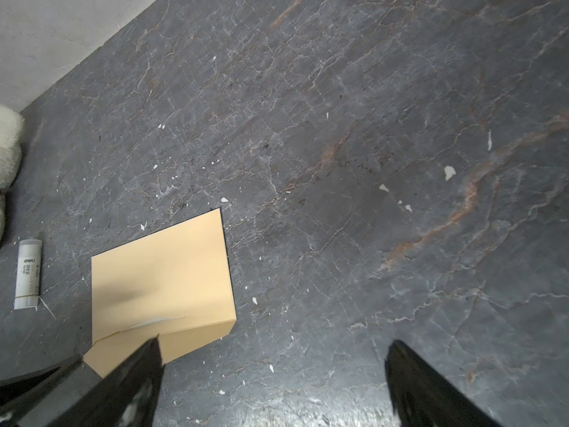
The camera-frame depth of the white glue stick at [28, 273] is 13.8 inches.
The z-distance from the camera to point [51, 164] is 16.0 inches.
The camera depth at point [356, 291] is 7.9 inches.
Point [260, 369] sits 8.6 inches from the camera.
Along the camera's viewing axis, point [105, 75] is 15.2 inches out.
